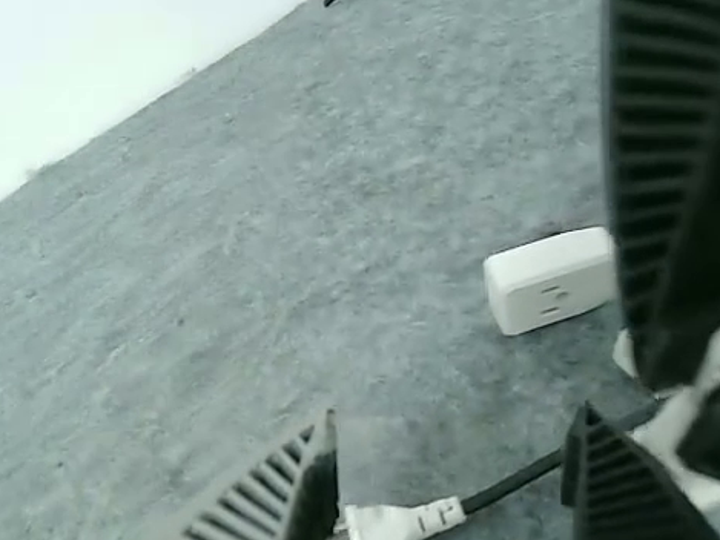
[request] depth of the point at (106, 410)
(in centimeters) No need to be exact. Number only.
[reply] 31
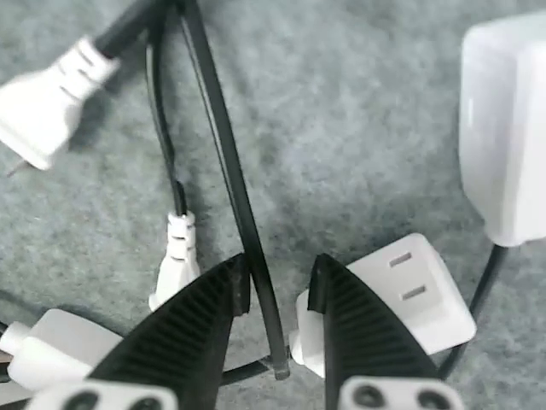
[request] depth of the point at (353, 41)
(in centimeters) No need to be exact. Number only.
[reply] 10
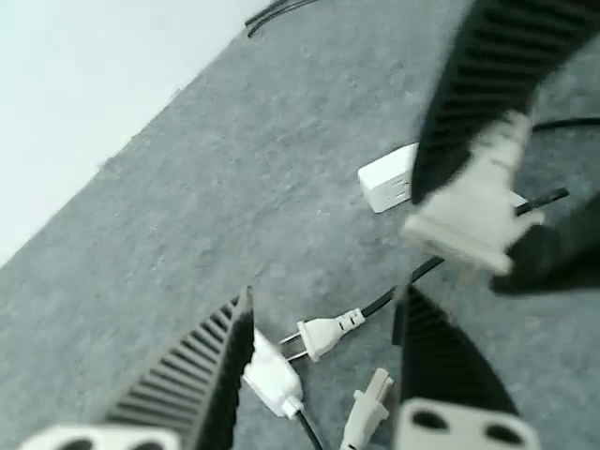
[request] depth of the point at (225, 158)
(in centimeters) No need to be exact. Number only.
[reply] 39
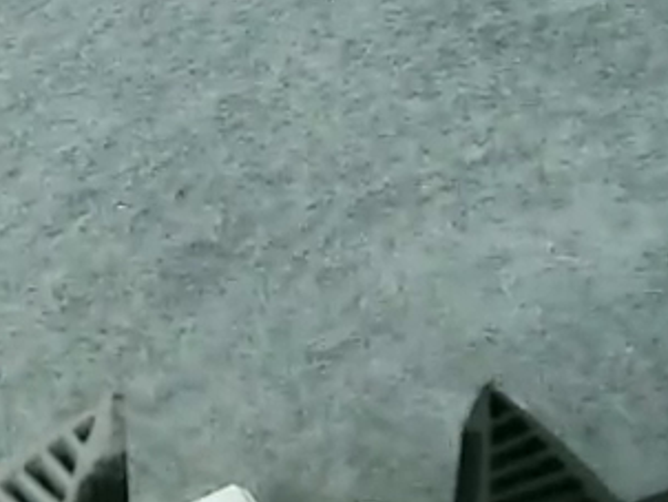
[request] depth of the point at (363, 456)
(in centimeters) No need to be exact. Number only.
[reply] 23
